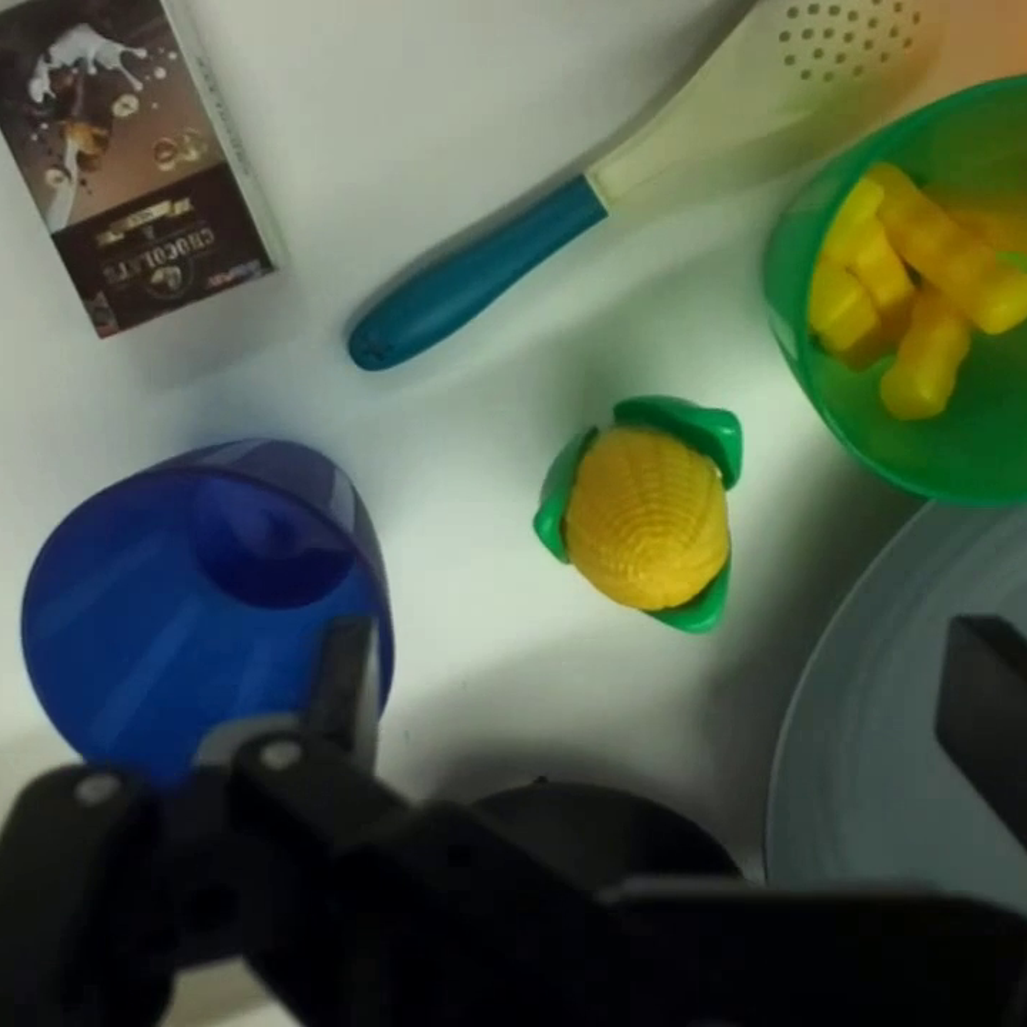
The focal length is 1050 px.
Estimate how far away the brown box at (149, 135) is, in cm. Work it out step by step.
Real size ≈ 4.9 cm
Edge pixels: (28, 189), (218, 106)
Size in the image = √((218 - 28)² + (189 - 106)²) = 207 px
Depth = focal length · real size / size in the image = 1050 · 4.9 / 207 = 24.9 cm
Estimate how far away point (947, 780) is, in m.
0.31
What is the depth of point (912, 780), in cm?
30.6
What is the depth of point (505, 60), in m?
0.25
